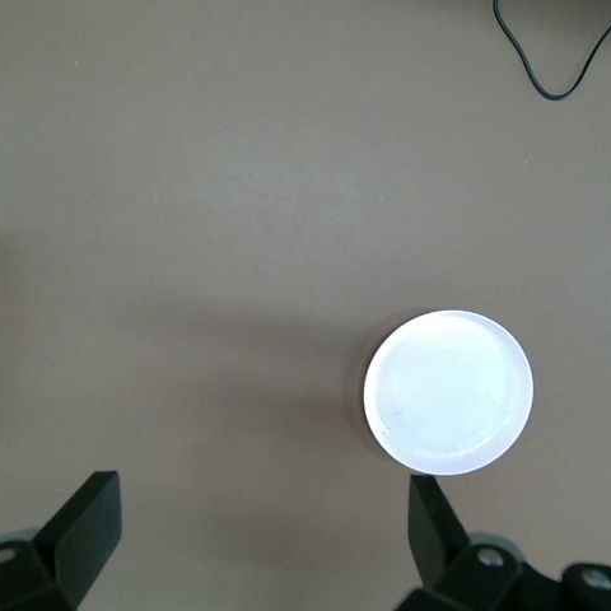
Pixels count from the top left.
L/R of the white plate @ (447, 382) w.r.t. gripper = right
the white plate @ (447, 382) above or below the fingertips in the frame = above
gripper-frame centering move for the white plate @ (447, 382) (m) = right 0.176, down 0.068
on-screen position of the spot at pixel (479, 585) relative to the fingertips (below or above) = below
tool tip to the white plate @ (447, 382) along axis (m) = 0.377
